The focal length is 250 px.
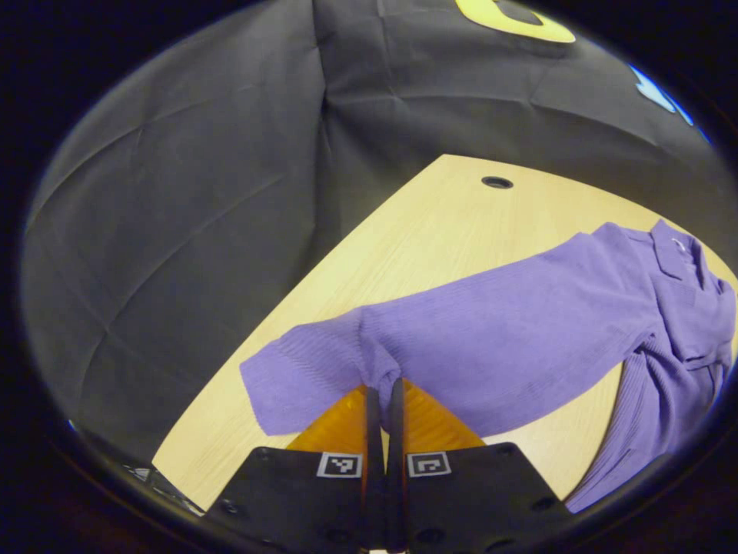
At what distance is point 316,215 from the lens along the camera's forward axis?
78.7 centimetres

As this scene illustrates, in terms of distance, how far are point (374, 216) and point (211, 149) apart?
471 millimetres

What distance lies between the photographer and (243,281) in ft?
2.02

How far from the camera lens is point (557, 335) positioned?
144mm

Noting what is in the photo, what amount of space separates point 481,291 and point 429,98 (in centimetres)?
60.3

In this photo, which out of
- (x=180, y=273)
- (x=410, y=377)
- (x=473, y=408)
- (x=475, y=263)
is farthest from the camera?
(x=180, y=273)

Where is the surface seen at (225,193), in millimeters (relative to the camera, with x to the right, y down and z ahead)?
(-357, -234, 502)

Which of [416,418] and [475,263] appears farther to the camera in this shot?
[475,263]

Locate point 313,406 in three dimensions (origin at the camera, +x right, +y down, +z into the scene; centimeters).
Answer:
(-3.7, 9.3, 13.4)

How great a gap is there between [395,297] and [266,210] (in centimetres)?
55.4

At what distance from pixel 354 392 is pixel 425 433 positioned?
0.171ft

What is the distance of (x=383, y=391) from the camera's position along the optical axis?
12.5cm

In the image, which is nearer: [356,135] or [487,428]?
[487,428]

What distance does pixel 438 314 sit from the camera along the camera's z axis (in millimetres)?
182

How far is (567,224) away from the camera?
265mm

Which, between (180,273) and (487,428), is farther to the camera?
(180,273)

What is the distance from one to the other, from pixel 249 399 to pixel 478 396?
16.3cm

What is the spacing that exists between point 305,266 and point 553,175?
0.79m

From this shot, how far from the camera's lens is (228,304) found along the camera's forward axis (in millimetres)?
590

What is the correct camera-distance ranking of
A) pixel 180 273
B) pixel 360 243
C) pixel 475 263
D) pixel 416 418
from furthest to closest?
pixel 180 273
pixel 360 243
pixel 475 263
pixel 416 418

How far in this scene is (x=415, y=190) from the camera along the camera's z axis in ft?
1.25

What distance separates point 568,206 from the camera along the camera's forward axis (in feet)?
0.99

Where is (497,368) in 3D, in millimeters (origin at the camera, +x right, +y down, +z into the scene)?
(86, 70, 139)
